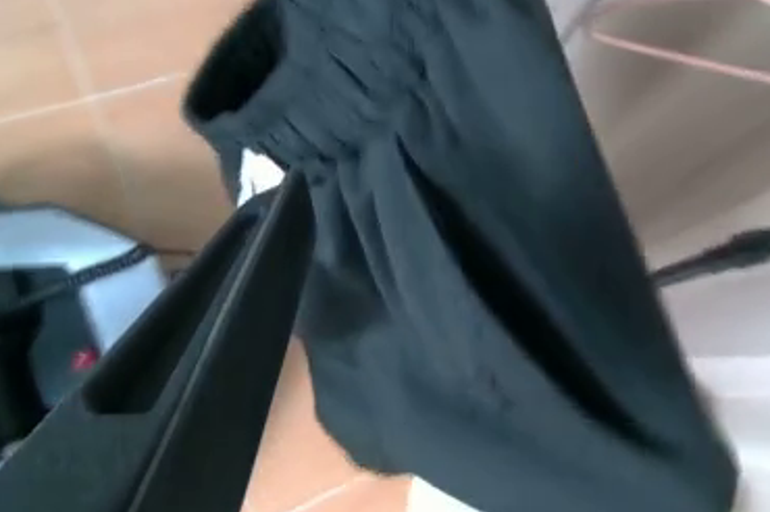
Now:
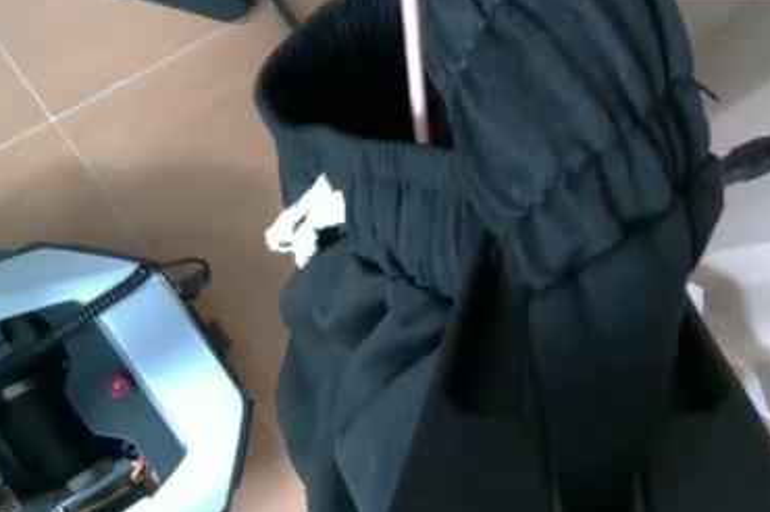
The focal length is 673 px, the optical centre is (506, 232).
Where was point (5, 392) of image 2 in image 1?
out of view
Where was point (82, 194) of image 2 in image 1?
[97, 173]
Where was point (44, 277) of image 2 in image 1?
[43, 237]
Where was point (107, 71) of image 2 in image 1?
[153, 65]
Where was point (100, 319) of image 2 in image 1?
[84, 290]
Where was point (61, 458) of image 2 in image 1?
[4, 422]
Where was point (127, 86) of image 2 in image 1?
[168, 82]
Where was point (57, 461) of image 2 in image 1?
[0, 423]
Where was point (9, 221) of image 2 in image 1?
[21, 183]
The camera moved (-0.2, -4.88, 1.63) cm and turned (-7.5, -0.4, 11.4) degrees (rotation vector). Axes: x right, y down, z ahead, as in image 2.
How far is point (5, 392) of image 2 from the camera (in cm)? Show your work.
In image 1: out of view, so can't triangulate
Depth ≈ 92.5 cm
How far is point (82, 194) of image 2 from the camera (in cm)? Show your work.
In image 1: (97, 173)
Lens distortion: small
Corrected for the turn = (97, 173) rotated by (7.5, 0.4, -11.4) degrees = (86, 167)
Shift in y = 167 - 194 = -27 px
Pixels from centre = 167 - 232 = -65 px
Depth = (focal length × move down - pixels from centre × move ahead) / shift = (673 × (-4.88) - (-65) × 1.63) / (-27) = (-3284.24 - (-105.95)) / (-27) = -3178.29 / (-27) = 117.7 cm
